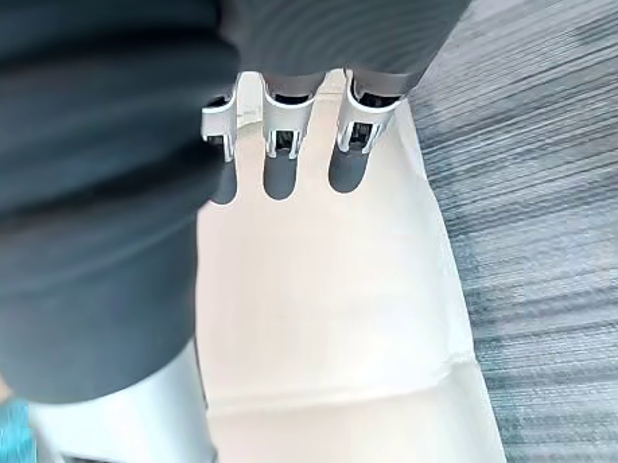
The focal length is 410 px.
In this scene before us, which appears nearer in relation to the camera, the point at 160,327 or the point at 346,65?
the point at 160,327

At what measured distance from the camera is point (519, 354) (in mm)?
537

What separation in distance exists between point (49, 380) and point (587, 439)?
60.9 centimetres

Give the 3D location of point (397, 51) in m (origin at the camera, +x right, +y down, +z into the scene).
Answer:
(0.017, -0.036, 0.084)

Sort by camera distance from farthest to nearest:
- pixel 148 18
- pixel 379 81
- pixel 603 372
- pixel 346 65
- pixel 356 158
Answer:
pixel 603 372
pixel 356 158
pixel 379 81
pixel 346 65
pixel 148 18

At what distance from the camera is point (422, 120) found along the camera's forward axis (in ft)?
2.001

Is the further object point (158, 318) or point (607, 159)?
point (607, 159)

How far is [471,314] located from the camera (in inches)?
21.97

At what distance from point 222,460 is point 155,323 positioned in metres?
0.251

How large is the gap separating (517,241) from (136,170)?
56.9cm

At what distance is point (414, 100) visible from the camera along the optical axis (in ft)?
2.027

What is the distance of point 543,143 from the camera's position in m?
0.548

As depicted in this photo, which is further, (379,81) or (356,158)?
(356,158)

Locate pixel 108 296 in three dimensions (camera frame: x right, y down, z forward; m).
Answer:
(-0.029, 0.009, 0.055)

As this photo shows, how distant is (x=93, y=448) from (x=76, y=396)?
0.011 meters

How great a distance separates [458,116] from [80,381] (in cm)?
61.3

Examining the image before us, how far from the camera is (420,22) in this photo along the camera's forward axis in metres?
0.078

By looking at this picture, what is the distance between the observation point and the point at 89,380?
0.194 feet

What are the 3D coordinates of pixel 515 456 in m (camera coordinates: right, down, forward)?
(0.246, 0.273, 0.528)

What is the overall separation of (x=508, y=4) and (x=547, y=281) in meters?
0.373

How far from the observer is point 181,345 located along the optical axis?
0.221 ft

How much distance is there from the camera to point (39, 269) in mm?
49

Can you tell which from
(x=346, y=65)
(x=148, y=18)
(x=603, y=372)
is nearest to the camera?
(x=148, y=18)
